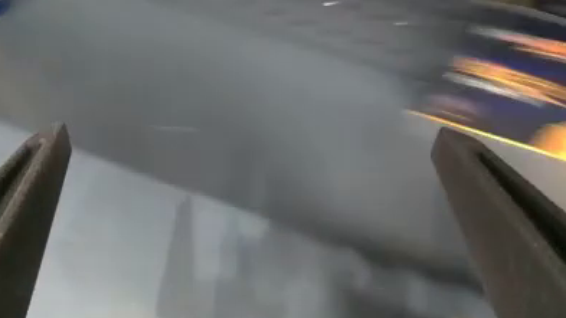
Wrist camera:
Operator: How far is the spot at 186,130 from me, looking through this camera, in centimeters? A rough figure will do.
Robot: about 33cm
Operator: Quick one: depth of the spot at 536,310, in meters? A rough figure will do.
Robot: about 0.09m
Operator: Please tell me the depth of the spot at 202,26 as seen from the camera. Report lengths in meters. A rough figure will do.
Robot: about 0.37m
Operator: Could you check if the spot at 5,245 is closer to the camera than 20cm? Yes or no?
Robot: yes
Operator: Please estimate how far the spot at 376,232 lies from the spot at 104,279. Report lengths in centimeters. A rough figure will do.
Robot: about 17cm
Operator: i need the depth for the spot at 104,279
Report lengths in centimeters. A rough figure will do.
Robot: about 27cm
